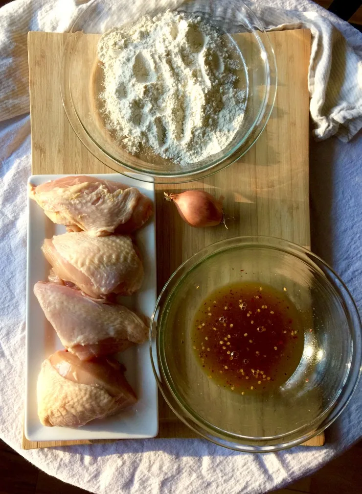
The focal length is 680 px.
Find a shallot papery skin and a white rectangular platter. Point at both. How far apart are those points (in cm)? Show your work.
Shallot papery skin: pixel (197, 208), depth ≈ 82.9 cm
White rectangular platter: pixel (50, 341), depth ≈ 83.7 cm
Difference across the image ≈ 24.4 cm
Depth difference = 83.7 − 82.9 = 0.8 cm
Straight-line distance = √(difference across the image² + depth difference²) = √(24.4² + 0.8²) = 24.4 cm
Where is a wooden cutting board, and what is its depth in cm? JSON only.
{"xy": [241, 183], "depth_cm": 86.2}
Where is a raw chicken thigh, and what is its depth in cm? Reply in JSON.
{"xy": [93, 205], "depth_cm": 81.9}
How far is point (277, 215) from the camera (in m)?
0.858
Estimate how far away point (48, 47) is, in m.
0.868
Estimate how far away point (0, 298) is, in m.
0.890
